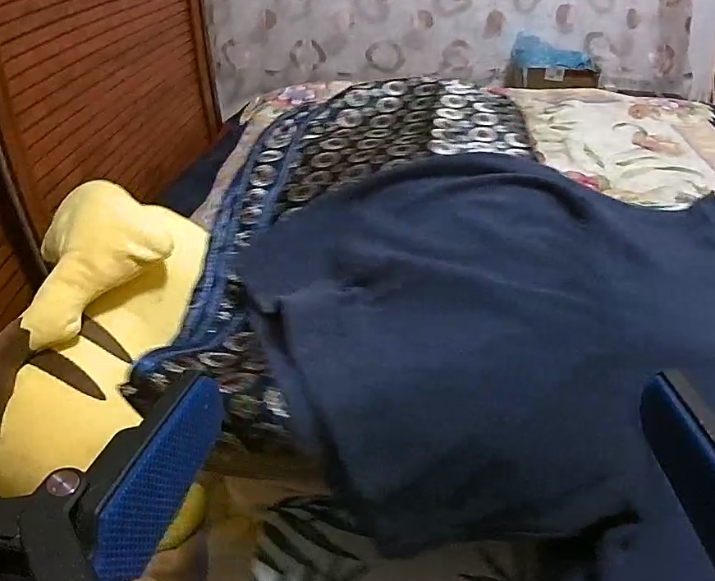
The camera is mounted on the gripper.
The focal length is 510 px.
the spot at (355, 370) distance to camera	16.3 cm
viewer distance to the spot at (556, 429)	14.3 cm
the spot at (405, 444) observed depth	14.3 cm
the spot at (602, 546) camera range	14.5 cm
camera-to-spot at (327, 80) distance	194.4 cm
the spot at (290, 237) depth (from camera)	23.5 cm
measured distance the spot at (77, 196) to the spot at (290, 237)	36.8 cm
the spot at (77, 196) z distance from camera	47.6 cm
